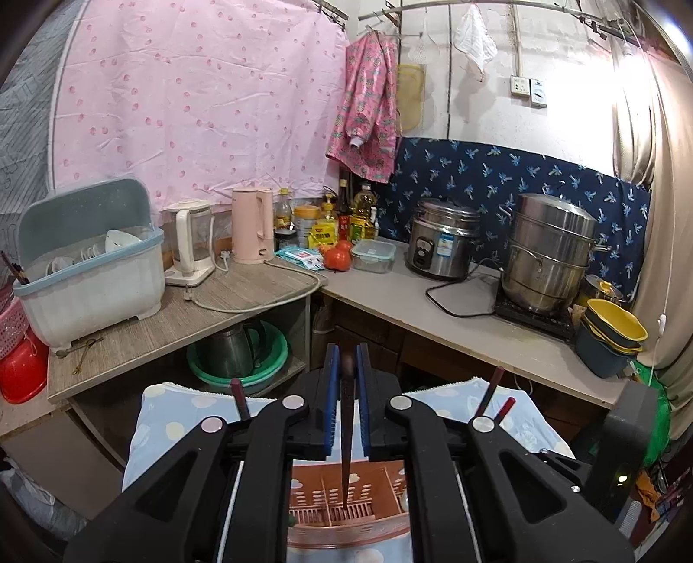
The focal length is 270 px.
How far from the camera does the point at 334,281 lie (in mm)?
843

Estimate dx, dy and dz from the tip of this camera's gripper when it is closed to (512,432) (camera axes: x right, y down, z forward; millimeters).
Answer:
(290, 230, 214)

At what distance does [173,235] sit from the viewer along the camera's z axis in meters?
0.68

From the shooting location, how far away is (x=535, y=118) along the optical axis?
769 millimetres

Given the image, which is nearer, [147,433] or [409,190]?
[147,433]

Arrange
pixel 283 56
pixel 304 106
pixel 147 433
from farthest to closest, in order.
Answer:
pixel 304 106
pixel 283 56
pixel 147 433

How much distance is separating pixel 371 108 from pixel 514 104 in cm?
65.0

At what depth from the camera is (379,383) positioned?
0.301ft

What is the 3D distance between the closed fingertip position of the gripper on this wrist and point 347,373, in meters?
0.02

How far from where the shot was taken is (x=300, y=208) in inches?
39.38

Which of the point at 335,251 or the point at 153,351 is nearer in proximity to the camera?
the point at 153,351

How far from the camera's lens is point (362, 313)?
2.920 ft

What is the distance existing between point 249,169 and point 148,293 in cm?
59.2

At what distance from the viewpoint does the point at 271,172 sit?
3.136 feet

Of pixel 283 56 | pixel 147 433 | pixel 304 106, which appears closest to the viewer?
pixel 147 433

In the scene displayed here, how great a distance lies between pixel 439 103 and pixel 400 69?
29.5cm

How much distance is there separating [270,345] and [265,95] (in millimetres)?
908

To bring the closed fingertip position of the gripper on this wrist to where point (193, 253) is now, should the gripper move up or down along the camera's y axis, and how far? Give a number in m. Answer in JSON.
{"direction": "up", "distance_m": 0.115}

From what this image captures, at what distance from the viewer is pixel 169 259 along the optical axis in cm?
69.5

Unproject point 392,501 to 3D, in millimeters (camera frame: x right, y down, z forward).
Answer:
(45, 217, 193)

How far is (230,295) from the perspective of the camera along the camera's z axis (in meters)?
0.64

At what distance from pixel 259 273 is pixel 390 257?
1.420 ft

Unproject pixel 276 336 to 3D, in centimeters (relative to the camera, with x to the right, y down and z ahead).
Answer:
(-24.1, 18.9, 87.5)

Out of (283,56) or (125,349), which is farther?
(283,56)

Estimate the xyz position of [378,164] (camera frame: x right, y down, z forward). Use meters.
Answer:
(0.145, -0.540, 1.145)

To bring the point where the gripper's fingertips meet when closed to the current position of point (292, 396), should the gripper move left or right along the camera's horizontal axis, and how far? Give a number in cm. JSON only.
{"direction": "left", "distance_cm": 1.7}

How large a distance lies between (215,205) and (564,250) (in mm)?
1064
